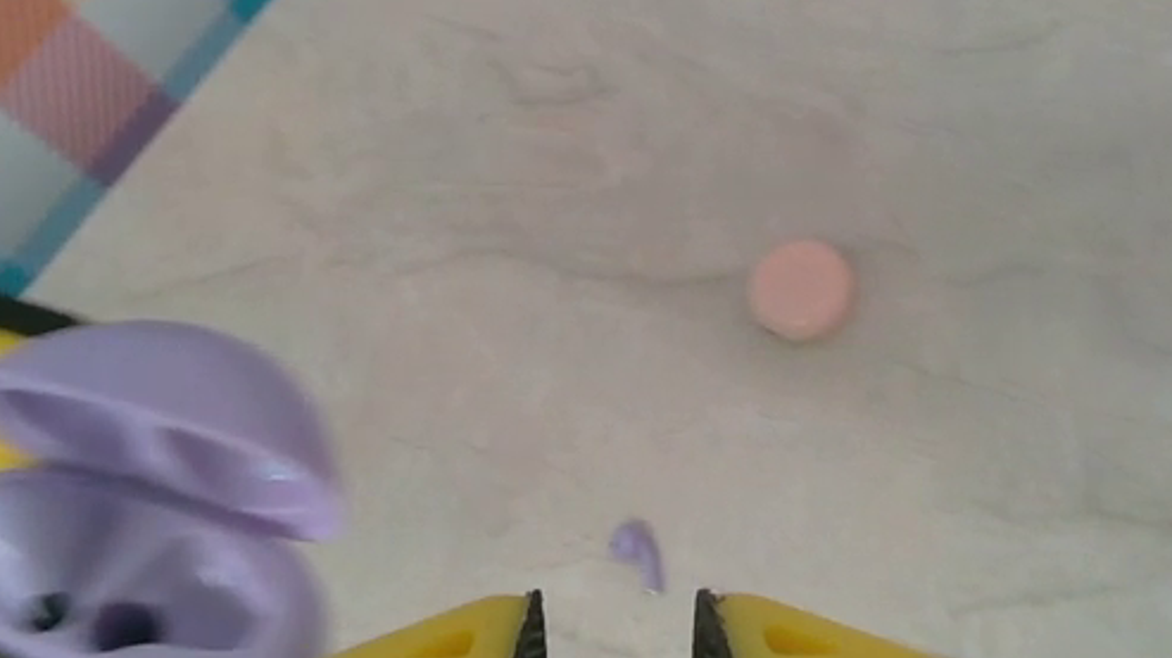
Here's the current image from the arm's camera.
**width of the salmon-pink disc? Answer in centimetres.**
Approx. 4.8 centimeters.

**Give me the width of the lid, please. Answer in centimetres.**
Approx. 2.0 centimeters.

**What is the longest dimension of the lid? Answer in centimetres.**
Approx. 4.0 centimeters.

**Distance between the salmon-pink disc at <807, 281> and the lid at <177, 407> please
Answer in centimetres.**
Approx. 36.4 centimeters.

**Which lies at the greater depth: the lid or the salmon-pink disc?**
The salmon-pink disc.

